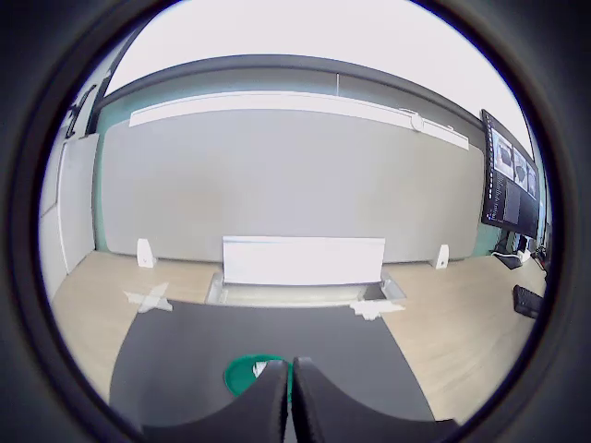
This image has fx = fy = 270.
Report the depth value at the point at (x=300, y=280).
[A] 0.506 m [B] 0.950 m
A
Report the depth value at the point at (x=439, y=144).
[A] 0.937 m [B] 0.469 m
B
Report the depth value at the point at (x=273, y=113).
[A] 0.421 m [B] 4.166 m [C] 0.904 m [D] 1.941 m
A
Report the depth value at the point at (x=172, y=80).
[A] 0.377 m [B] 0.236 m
A
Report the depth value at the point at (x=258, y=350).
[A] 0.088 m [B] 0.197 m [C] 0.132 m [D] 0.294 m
D
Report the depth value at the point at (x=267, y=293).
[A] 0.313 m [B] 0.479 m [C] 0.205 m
B
